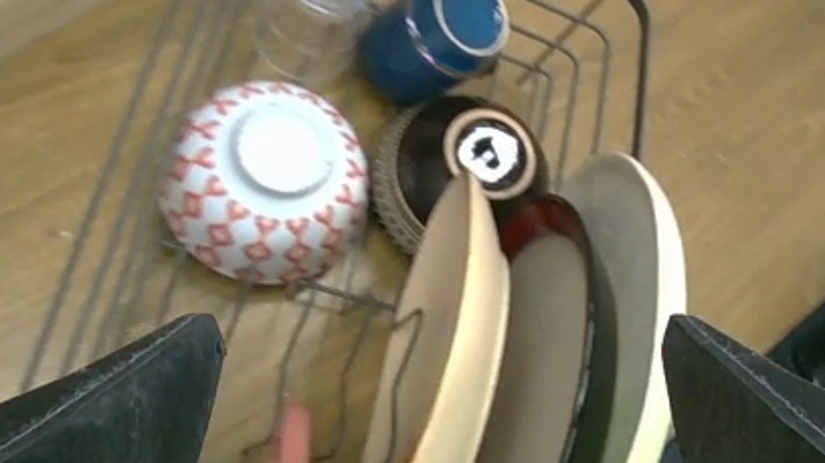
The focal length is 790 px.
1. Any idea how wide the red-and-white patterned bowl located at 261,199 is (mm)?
Just about 103 millimetres.
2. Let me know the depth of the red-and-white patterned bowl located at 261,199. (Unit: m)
Its depth is about 0.399 metres.
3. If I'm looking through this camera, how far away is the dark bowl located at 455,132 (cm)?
44.0 centimetres or so.
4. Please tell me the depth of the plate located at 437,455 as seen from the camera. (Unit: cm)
28.3 centimetres, roughly.
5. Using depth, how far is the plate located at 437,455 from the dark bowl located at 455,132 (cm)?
Looks like 20.7 centimetres.
